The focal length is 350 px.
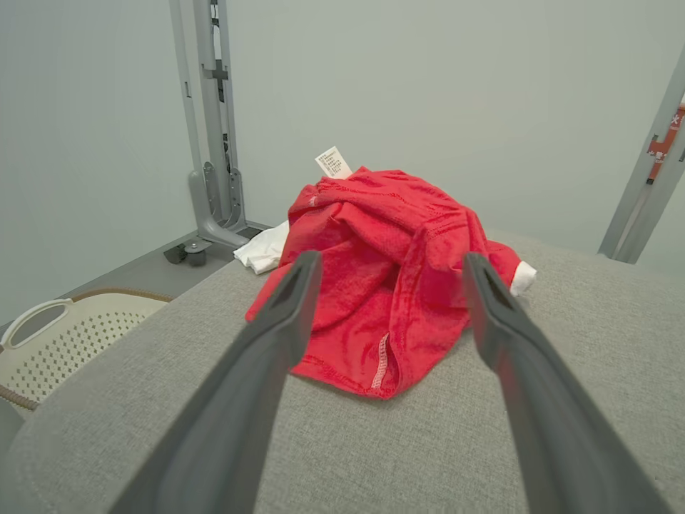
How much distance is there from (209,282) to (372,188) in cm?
20.4

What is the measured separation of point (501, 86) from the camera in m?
0.652

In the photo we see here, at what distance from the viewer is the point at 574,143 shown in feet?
2.081

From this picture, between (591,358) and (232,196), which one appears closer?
(591,358)

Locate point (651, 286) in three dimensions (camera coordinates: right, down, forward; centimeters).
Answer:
(35.4, 3.5, 35.9)

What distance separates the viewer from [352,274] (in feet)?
0.961

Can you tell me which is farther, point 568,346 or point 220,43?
point 220,43

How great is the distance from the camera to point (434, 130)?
2.462ft

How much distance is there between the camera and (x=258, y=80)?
0.890 metres

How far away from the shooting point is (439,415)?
0.233 meters

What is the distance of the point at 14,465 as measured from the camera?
238 mm

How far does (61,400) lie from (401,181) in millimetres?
319

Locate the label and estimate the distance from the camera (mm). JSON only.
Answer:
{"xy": [332, 163], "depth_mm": 328}

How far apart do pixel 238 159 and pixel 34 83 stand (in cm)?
48.5

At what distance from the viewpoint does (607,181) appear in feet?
2.087

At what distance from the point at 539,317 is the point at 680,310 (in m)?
0.170

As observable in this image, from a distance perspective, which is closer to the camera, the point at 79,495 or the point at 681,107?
the point at 79,495

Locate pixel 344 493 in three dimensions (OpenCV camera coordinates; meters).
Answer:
(0.001, 0.133, 0.199)
